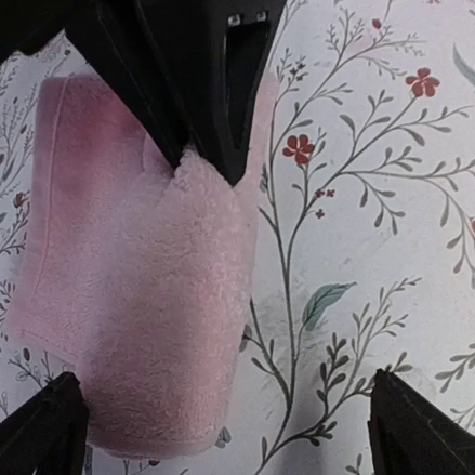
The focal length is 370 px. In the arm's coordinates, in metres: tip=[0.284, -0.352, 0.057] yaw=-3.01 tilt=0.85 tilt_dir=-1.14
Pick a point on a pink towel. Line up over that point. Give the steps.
Pink towel: pixel (134, 282)
Spot straight below the gripper: (269, 378)
Gap right in the picture ≈ -0.029 m
Gap up in the picture ≈ 0.033 m
Picture right, in the arm's axes = (cos(yaw), sin(yaw)) = (cos(-3.01), sin(-3.01)) = (-0.991, -0.131)
Picture up, in the arm's axes = (-sin(yaw), cos(yaw)) = (0.131, -0.991)
Move = gap right × picture right + gap up × picture up = -0.029 × (-0.991, -0.131) + 0.033 × (0.131, -0.991) = (0.033, -0.029) m
Target = tip + move = (0.284, -0.352) + (0.033, -0.029) = (0.317, -0.381) m
Distance to move = √(0.033² + (-0.029)²) = 0.044 m
Lined up before moving (within 0.02 m)? 0.044 ≥ 0.02, so no
